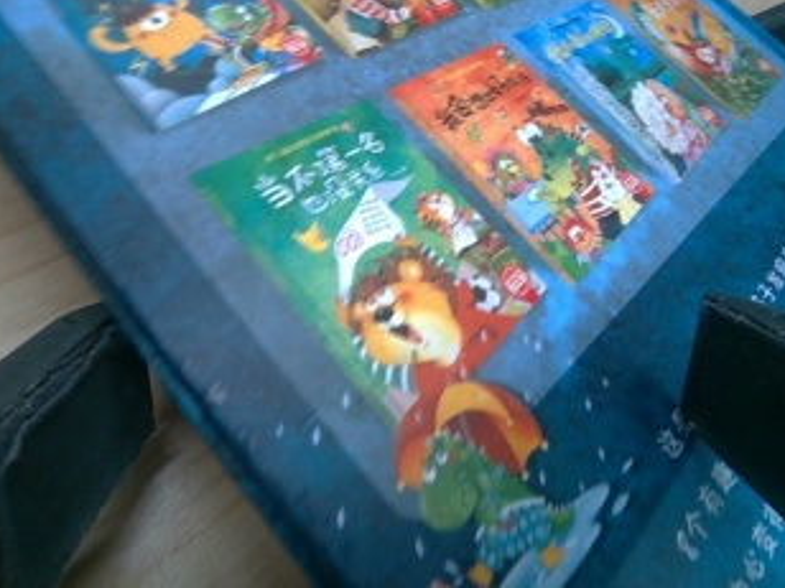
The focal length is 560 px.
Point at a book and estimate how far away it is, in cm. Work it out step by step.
Location: (539, 161)
Edges: (446, 63), (614, 238)
Size in pixels = √((614 - 446)² + (238 - 63)²) = 243 px
Physical size ≈ 4.7 cm
Depth = focal length · physical size / size in pixels = 560 · 4.7 / 243 = 10.8 cm
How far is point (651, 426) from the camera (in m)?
0.08
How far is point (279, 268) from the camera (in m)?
0.08
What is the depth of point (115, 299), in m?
0.07
